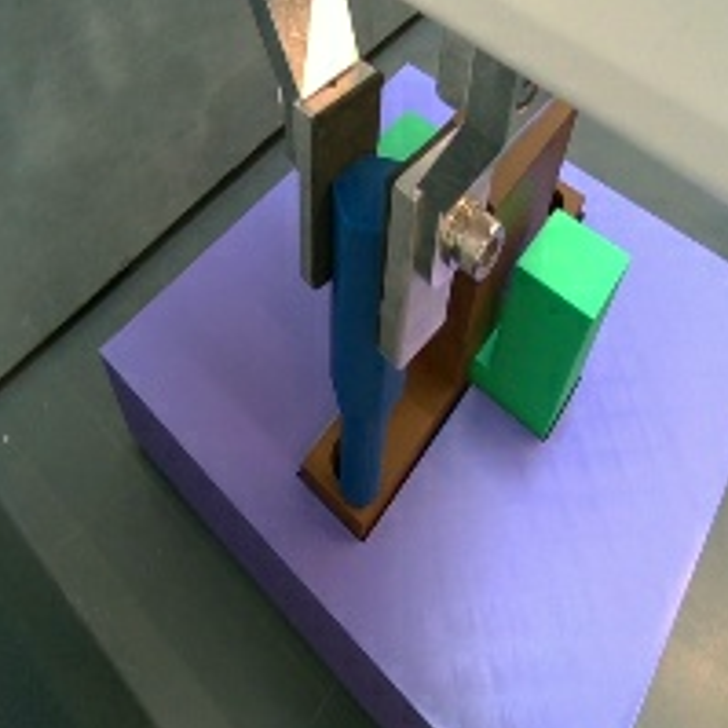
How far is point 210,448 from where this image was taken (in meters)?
0.23

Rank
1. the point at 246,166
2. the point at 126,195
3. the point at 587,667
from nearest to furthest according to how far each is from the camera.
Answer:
the point at 587,667 < the point at 126,195 < the point at 246,166

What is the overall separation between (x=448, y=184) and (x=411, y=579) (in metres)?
0.13

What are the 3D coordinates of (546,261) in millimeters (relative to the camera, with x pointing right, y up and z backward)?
(64, 27, -206)

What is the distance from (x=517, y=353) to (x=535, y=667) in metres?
0.09

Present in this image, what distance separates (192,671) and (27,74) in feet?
0.83

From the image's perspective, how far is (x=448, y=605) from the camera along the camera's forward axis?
0.661ft

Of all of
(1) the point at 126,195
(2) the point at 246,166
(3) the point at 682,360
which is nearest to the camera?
(3) the point at 682,360

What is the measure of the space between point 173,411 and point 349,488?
8.4 centimetres

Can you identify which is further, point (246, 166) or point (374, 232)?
point (246, 166)

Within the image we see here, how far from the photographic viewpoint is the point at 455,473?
22.6 centimetres

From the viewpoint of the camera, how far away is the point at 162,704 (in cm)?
22.9

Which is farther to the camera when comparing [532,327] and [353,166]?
[532,327]

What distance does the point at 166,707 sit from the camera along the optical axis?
0.23 meters

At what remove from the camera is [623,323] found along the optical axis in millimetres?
269

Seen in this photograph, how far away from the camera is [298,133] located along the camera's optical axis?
0.13 metres

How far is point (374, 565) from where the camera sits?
20.7 centimetres

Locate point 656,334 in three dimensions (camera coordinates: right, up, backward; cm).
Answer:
(13.2, 1.0, -26.6)

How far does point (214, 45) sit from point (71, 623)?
0.915ft

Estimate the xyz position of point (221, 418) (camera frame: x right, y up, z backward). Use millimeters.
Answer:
(-59, -17, -233)

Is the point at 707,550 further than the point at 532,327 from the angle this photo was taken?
Yes

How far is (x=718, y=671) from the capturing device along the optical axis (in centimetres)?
24.9

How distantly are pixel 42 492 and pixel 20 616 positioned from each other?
0.07 m
